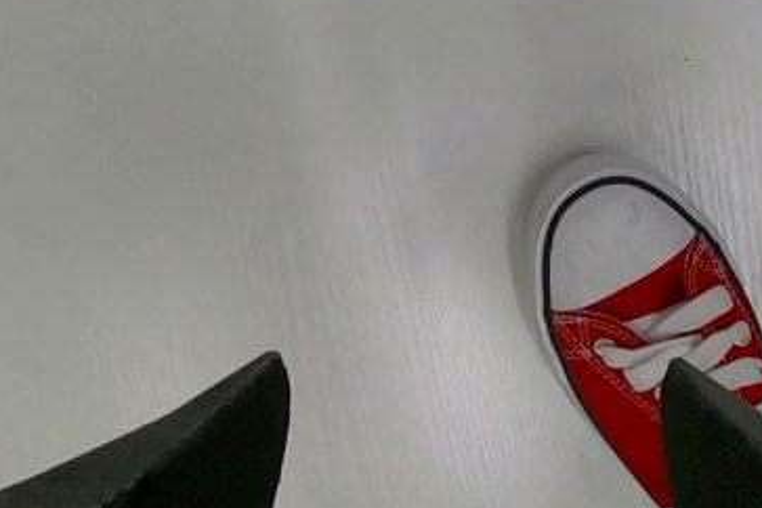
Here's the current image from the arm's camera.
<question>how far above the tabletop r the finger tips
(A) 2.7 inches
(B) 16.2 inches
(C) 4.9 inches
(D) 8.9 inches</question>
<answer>D</answer>
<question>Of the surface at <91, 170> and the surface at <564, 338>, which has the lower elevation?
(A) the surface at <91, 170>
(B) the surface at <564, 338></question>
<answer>A</answer>
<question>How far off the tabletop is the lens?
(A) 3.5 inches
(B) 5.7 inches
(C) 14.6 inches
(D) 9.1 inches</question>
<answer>C</answer>
